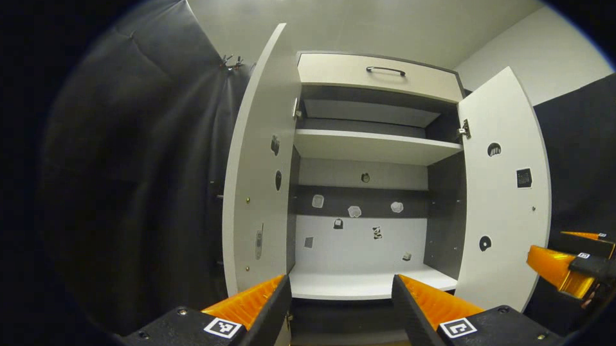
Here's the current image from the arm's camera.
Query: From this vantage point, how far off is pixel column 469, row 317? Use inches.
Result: 1.9 inches
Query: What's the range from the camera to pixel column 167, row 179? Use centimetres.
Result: 57.5 centimetres
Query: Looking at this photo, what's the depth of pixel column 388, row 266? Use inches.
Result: 24.4 inches
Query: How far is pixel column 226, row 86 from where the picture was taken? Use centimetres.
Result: 89.0 centimetres
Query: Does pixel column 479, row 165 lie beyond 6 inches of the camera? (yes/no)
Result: yes
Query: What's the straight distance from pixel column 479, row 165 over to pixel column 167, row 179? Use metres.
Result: 0.904 metres
